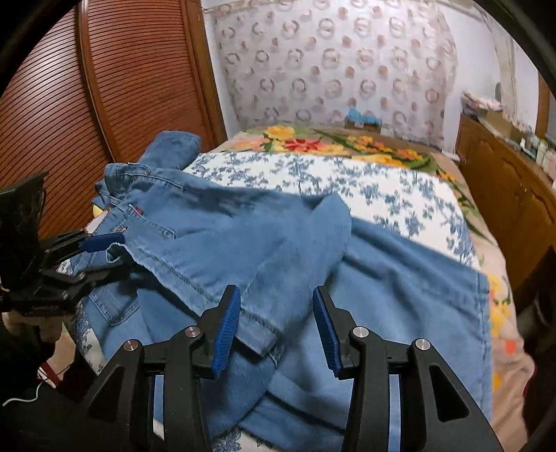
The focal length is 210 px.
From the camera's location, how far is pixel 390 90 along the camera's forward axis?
1349mm

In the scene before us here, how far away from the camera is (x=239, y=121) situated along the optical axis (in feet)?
6.760

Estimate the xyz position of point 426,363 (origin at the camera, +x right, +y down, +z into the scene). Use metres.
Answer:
(0.054, 0.045, 0.054)

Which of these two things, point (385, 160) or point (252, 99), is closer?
point (385, 160)

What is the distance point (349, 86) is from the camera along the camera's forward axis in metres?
1.471

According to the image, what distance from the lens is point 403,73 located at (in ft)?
3.853

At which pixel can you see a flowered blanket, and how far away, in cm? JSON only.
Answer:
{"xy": [313, 142], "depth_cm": 118.2}

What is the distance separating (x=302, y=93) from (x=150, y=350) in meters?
2.110

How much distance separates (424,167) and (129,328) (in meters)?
1.303

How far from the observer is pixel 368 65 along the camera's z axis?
1263 millimetres

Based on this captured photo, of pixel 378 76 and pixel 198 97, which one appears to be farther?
pixel 378 76

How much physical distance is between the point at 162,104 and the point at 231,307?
115.6cm

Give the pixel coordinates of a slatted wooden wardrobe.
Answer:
(104, 86)

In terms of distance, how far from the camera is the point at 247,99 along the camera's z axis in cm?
184.0

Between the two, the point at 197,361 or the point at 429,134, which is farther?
the point at 429,134

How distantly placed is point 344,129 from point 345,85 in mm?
612

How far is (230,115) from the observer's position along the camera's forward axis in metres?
1.984

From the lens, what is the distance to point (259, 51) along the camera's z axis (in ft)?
4.713

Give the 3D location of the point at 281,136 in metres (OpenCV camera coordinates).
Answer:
(0.035, -0.644, 1.282)
